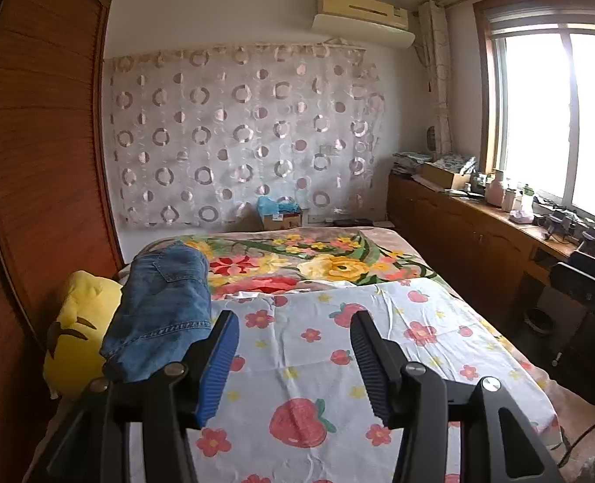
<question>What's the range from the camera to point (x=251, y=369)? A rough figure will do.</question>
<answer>0.4 meters</answer>
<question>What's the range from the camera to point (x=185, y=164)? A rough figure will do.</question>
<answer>1.9 meters</answer>
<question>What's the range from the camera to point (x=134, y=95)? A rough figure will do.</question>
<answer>1.6 meters</answer>
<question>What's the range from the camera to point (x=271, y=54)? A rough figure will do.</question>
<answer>1.7 meters</answer>
